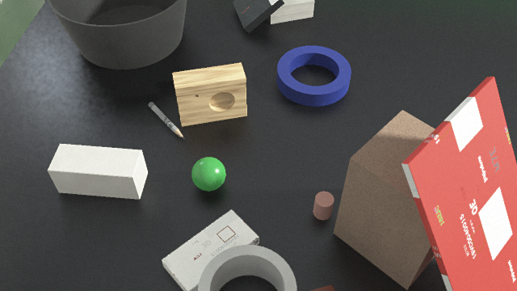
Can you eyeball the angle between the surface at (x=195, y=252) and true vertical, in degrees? About 90 deg.
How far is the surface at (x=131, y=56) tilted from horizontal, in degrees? About 77 deg.
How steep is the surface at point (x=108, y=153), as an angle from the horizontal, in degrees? About 0 deg.
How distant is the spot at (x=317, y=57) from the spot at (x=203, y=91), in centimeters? About 21.5 cm.
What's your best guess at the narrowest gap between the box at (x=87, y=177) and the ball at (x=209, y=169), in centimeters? About 6.3 cm.
